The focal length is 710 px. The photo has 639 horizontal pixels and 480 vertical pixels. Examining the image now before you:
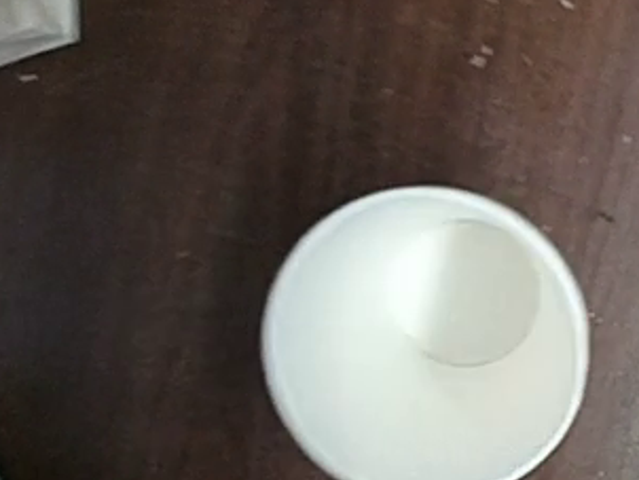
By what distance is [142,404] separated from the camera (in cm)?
34.7

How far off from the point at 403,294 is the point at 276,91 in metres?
0.106

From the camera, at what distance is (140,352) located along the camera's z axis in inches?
13.55

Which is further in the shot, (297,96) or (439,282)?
(297,96)

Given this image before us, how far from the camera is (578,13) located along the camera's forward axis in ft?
0.878

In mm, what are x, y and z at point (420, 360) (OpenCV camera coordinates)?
(40, 49, 282)

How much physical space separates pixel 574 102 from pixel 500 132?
0.108 feet

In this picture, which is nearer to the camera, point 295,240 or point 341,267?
point 341,267

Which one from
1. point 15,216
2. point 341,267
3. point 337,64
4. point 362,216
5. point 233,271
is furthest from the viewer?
point 15,216

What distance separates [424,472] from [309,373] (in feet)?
0.154

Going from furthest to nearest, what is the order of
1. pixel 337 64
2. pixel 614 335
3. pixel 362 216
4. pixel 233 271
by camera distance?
pixel 233 271, pixel 337 64, pixel 614 335, pixel 362 216

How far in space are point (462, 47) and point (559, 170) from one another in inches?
2.55

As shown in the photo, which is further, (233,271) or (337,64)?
(233,271)

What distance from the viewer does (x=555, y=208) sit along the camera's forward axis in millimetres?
277

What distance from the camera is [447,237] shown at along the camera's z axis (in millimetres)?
280

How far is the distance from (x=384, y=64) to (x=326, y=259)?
0.385 ft

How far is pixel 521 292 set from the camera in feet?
0.887

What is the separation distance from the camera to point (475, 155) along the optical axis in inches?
11.26

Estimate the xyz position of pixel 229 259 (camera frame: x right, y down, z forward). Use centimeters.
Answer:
(-4.1, 0.9, 32.4)

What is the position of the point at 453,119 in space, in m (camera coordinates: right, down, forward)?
(0.055, -0.050, 0.287)

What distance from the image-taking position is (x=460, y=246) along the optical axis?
0.279 metres

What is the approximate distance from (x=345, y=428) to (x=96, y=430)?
19.6 cm

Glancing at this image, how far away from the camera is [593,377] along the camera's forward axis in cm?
27.7
